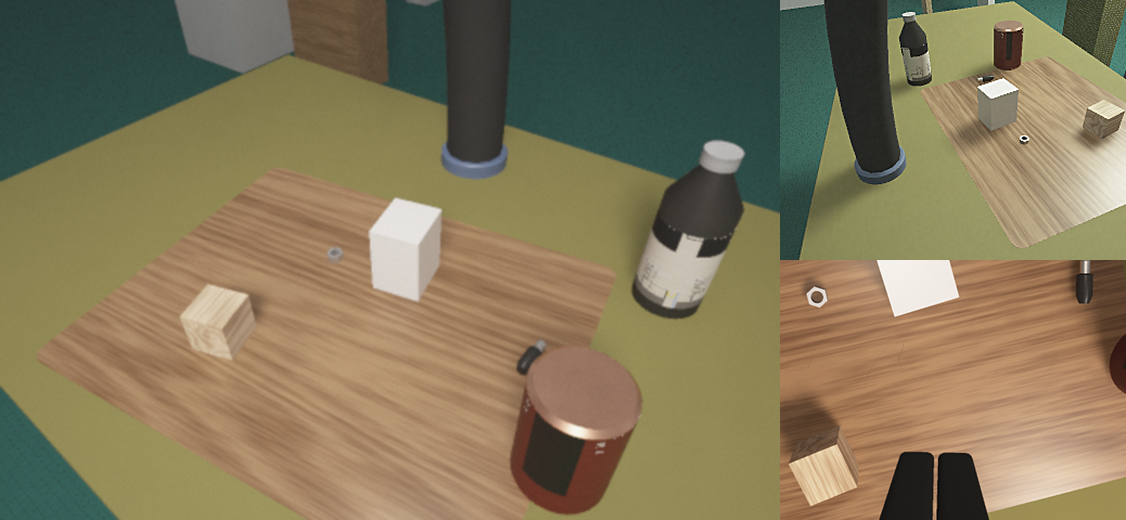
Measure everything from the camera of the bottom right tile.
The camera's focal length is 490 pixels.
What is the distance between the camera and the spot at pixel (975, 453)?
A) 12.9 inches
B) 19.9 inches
B
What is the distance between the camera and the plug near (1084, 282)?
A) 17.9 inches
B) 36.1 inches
A
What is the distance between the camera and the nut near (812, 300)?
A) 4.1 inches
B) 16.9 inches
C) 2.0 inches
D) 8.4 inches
B
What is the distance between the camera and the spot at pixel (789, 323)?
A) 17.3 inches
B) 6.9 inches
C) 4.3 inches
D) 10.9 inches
A
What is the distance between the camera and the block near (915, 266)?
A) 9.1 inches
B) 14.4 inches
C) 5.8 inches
B
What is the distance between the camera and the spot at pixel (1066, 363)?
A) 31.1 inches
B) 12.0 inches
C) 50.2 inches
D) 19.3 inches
D
